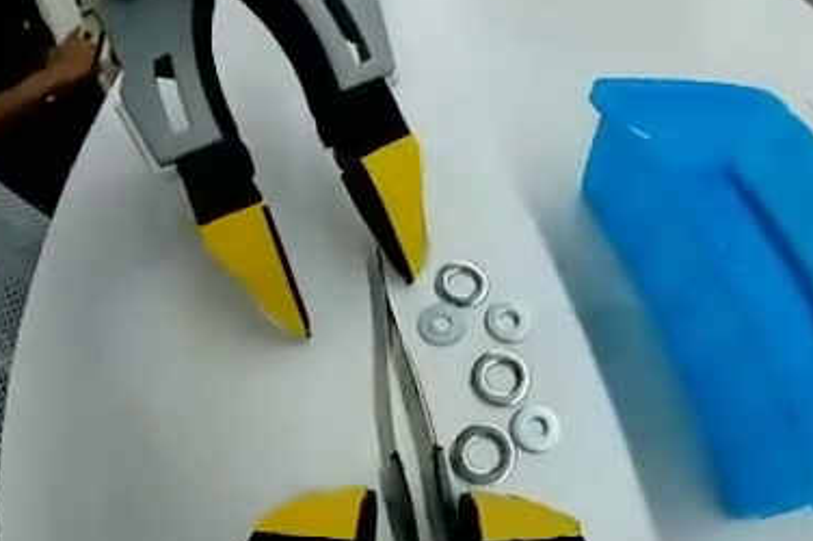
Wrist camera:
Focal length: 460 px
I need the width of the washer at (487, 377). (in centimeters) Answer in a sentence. To grasp the washer at (487, 377), the gripper must open about 1.9 centimeters.
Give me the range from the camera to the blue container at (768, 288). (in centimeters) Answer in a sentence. The blue container at (768, 288) lies at roughly 16.0 centimeters from the camera.
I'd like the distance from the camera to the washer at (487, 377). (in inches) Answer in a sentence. The washer at (487, 377) has a depth from the camera of 5.7 inches.
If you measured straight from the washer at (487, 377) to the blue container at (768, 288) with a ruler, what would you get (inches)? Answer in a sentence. distance from the washer at (487, 377) to the blue container at (768, 288) is roughly 5.4 inches
